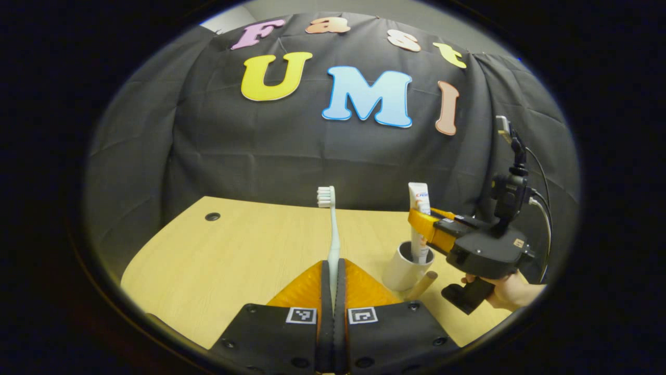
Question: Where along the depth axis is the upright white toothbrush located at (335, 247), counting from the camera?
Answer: 15.4 centimetres.

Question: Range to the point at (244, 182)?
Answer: 76.3 centimetres.

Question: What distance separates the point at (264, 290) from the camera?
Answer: 25.3 centimetres.

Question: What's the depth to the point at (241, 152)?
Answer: 70.7 centimetres.

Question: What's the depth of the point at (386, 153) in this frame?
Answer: 72.3 centimetres.

